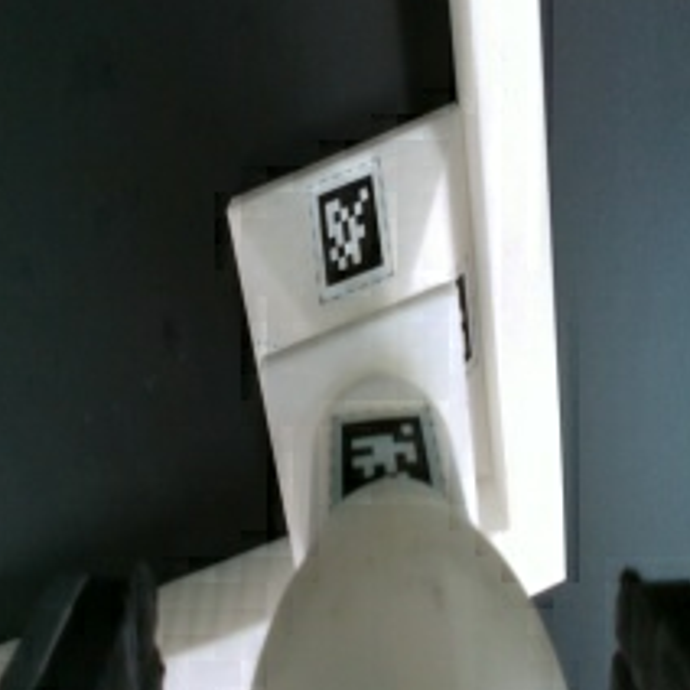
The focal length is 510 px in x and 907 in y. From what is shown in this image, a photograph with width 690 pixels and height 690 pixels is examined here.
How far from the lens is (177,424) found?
8.39 inches

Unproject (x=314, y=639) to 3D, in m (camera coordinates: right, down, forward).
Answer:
(-0.005, 0.026, 0.081)

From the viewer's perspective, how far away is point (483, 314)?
185mm

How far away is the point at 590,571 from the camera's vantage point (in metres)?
0.233

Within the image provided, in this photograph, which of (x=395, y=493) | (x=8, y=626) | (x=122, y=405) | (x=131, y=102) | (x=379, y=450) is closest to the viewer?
(x=395, y=493)

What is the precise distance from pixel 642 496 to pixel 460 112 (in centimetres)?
13.0

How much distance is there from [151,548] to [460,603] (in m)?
0.181

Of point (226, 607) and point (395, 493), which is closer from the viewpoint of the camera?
point (395, 493)

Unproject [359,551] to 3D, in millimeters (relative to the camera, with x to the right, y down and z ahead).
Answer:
(2, 20, 87)

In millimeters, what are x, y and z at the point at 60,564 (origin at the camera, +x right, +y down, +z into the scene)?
(-124, 54, 227)

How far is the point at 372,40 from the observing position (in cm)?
18.2

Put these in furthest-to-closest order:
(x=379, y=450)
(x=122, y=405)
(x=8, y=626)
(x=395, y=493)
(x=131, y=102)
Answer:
(x=8, y=626), (x=122, y=405), (x=131, y=102), (x=379, y=450), (x=395, y=493)

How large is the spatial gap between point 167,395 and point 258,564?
0.178 feet

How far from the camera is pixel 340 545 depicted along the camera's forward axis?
0.084m

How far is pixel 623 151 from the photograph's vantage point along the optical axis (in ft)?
0.630

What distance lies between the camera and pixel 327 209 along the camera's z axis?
181 mm

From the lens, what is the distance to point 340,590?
83mm

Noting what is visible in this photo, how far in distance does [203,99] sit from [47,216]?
0.214 feet

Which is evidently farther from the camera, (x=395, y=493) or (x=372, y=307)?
(x=372, y=307)

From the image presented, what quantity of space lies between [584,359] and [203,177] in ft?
0.514

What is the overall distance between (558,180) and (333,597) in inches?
5.90

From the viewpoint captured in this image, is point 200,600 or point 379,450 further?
point 200,600

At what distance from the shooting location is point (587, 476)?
0.730ft
